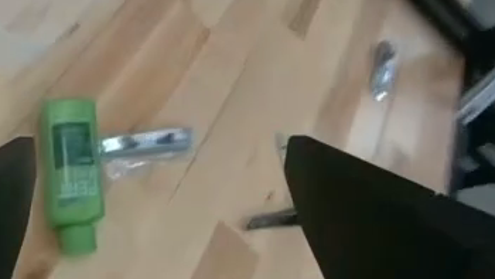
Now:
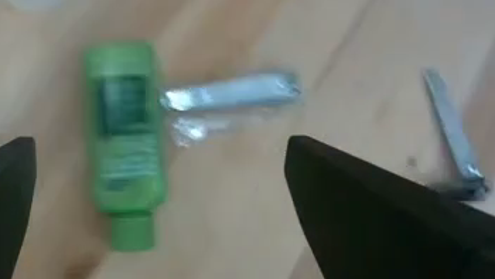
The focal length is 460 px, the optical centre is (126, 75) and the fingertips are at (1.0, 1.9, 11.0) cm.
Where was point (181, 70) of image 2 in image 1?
[110, 125]
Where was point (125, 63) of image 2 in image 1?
[74, 113]
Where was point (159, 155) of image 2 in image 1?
[98, 182]
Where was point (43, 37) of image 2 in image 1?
[10, 94]
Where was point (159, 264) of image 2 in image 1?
[97, 267]
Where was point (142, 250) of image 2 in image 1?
[86, 253]
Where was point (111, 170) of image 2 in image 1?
[64, 192]
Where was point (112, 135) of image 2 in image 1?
[65, 165]
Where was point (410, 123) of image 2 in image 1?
[268, 170]
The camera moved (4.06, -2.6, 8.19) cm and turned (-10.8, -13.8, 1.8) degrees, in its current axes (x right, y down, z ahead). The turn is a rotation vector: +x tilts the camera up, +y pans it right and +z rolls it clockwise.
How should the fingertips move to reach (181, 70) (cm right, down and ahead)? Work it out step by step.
Same point in image 1: (110, 125)
Lens distortion: small
Corrected for the turn = (110, 125) rotated by (10.8, 13.8, -1.8) degrees = (223, 36)
Disparity in x = 223 − 181 = 42 px
Pixels from centre = 223 − 126 = 97 px
Depth = (focal length × move right − pixels from centre × move ahead) / disparity = (460 × 4.06 − 97 × 8.19) / 42 = (1867.6 − 794.43) / 42 = 1073.17 / 42 = 25.6 cm
Right of the camera = (x − centre x) × depth / focal length = (181 − 126) × 25.6 / 460 = 3.1 cm
Down from the camera = (y − centre y) × depth / focal length = (70 − 75) × 25.6 / 460 = -0.3 cm
From the fingertips = (right, down, depth) − fingertips = (3.1, -0.3, 25.6) − (1.0, 1.9, 11.0) = (2.1, -2.2, 14.6) cm
Between the fingers? no
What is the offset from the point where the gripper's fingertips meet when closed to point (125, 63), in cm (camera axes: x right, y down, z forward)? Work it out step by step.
Same point in image 1: (74, 113)
Lens distortion: small
Corrected for the turn = (74, 113) rotated by (10.8, 13.8, -1.8) degrees = (186, 25)
Disparity in x = 186 − 125 = 61 px
Pixels from centre = 186 − 126 = 60 px
Depth = (focal length × move right − pixels from centre × move ahead) / disparity = (460 × 4.06 − 60 × 8.19) / 61 = (1867.6 − 491.4) / 61 = 1376.2 / 61 = 22.6 cm
Right of the camera = (x − centre x) × depth / focal length = (125 − 126) × 22.6 / 460 = 0.0 cm
Down from the camera = (y − centre y) × depth / focal length = (63 − 75) × 22.6 / 460 = -0.6 cm
From the fingertips = (right, down, depth) − fingertips = (0.0, -0.6, 22.6) − (1.0, 1.9, 11.0) = (-1.0, -2.5, 11.6) cm
Between the fingers? no
